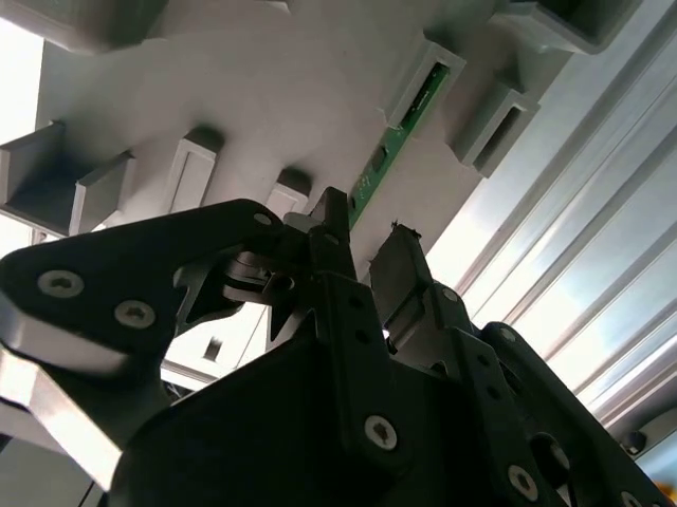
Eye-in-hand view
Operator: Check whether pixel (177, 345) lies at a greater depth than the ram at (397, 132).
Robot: yep
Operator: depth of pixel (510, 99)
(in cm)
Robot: I'd say 16.4 centimetres.
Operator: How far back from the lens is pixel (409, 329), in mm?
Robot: The camera is 123 millimetres from pixel (409, 329).
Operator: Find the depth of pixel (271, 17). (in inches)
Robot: Approximately 6.8 inches.
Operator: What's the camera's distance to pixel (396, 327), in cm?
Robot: Pixel (396, 327) sits about 12.9 centimetres away.
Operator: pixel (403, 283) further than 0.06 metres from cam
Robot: yep
